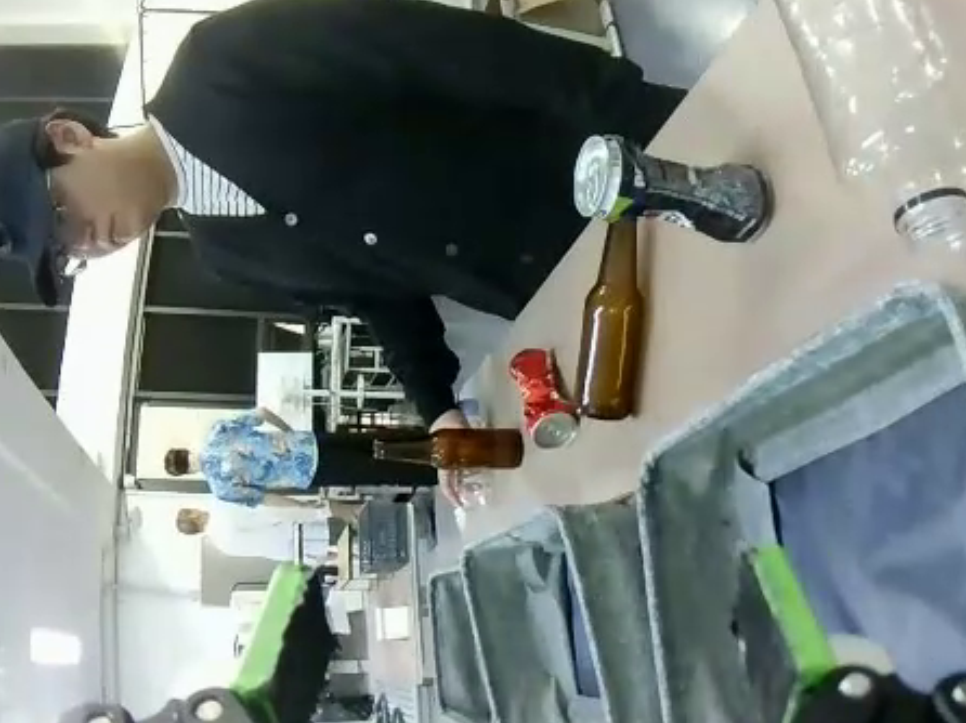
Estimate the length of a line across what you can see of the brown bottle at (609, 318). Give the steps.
True span ≈ 5.3 cm
Edge pixels: (583, 315), (641, 322)
Span in the image = √((641 − 583)² + (322 − 315)²) = 58 px
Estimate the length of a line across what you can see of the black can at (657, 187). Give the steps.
True span ≈ 14.0 cm
Edge pixels: (574, 171), (770, 210)
Span in the image = √((770 − 574)² + (210 − 171)²) = 200 px
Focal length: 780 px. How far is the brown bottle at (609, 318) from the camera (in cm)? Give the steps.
Depth = focal length × true span / span in the image = 780 × 5.3 / 58 = 71.3 cm
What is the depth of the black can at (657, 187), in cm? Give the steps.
Depth = focal length × true span / span in the image = 780 × 14.0 / 200 = 54.6 cm
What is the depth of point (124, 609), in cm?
503.6
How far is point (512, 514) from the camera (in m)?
1.048
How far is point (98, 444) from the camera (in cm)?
452.9
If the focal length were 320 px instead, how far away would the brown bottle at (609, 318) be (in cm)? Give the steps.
Depth = focal length × true span / span in the image = 320 × 5.3 / 58 = 29.2 cm
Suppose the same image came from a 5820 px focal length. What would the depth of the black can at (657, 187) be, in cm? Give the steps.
Depth = focal length × true span / span in the image = 5820 × 14.0 / 200 = 407.4 cm
